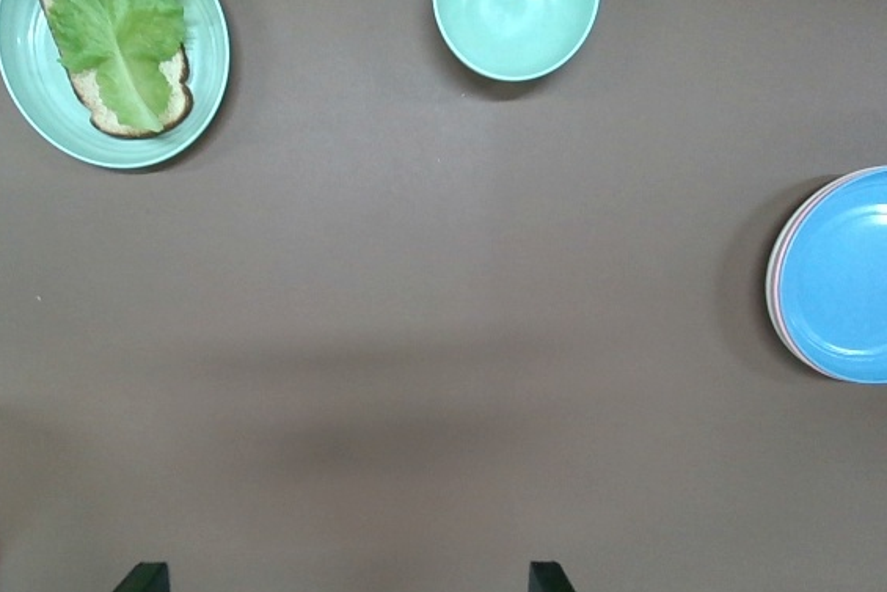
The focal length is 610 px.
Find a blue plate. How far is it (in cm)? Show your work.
Pixel: (839, 269)
Opposite edges: (825, 186), (825, 376)
Size in pixels = 376 - 186 = 190 px
Physical size ≈ 17.8 cm
Distance = focal length × physical size / size in pixels = 610 × 17.8 / 190 = 57.1 cm
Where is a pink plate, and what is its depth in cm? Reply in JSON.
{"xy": [773, 286], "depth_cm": 56.6}
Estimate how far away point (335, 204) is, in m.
0.568
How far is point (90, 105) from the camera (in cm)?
53.4
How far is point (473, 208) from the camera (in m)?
0.569
